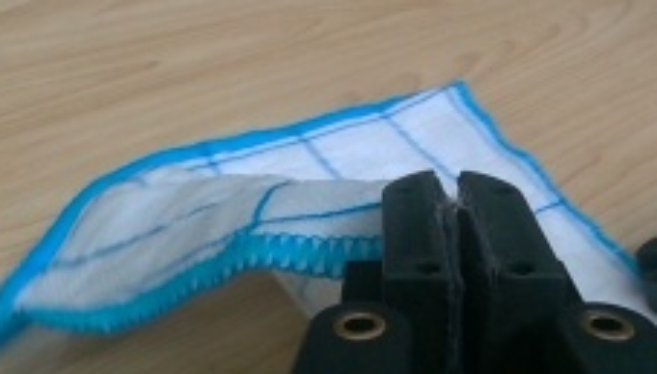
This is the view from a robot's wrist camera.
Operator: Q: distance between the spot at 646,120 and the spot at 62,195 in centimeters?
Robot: 30.6cm
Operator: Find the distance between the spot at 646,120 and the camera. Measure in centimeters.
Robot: 35.1cm
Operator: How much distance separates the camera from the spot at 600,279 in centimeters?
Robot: 25.6cm
